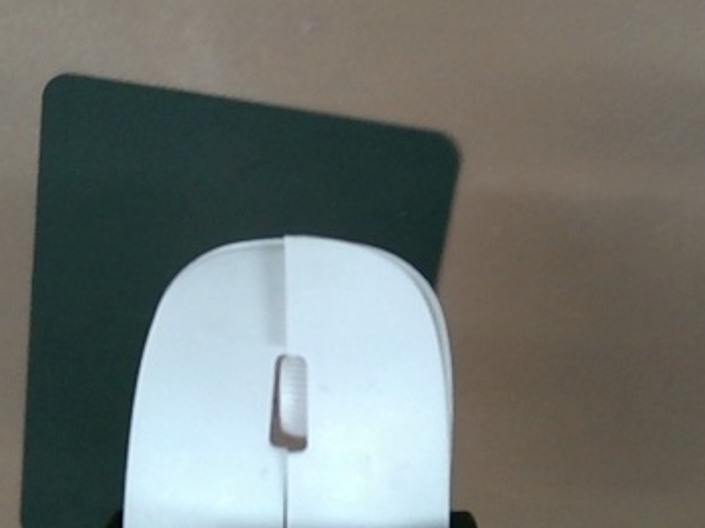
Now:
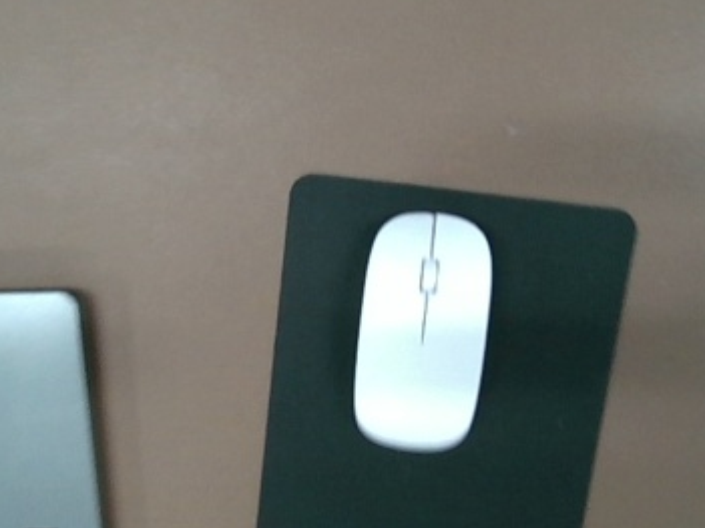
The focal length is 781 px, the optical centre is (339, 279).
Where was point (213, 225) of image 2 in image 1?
out of view
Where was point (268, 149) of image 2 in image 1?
[13, 38]
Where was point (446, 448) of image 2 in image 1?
hidden
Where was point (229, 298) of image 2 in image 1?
out of view
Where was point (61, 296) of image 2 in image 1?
out of view
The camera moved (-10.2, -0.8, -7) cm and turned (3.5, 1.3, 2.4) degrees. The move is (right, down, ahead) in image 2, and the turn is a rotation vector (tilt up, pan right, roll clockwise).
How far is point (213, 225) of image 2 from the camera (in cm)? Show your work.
Same point in image 1: out of view, so can't triangulate
Depth by eye: about 37.8 cm
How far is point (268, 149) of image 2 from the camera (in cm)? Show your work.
Same point in image 1: (13, 38)
Lens distortion: small
With the camera's turn undone = (13, 38) rotated by (-3.5, -1.3, -2.4) degrees = (-11, 101)
Parallax in x = -11 - 268 = -279 px
Pixels from centre = -11 - 339 = -350 px
Depth = (focal length * move right - pixels from centre * move ahead) / parallax = (781 * (-10.2) - (-350) * (-7)) / (-279) = (-7966.2 - 2450) / (-279) = -10416.2 / (-279) = 37.3 cm
